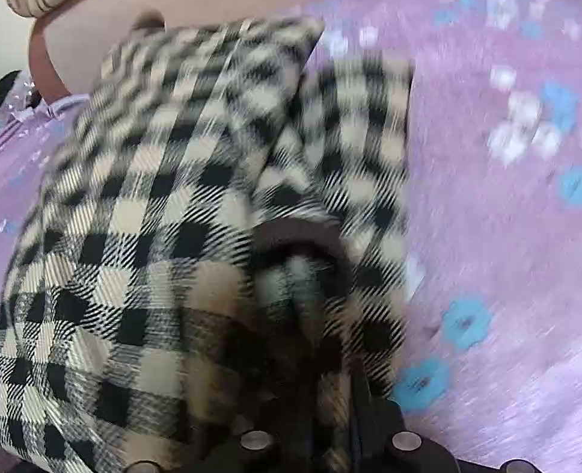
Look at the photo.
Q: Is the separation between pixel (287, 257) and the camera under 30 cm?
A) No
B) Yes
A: B
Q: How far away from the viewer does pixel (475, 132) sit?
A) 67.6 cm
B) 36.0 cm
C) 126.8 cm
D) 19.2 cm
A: D
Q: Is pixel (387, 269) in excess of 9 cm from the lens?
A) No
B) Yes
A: B
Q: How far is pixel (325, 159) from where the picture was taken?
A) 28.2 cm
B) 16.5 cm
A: B
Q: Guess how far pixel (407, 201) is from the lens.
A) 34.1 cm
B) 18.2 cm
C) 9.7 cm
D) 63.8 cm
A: B
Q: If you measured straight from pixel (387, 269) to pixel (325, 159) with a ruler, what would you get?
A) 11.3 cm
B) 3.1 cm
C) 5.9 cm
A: C
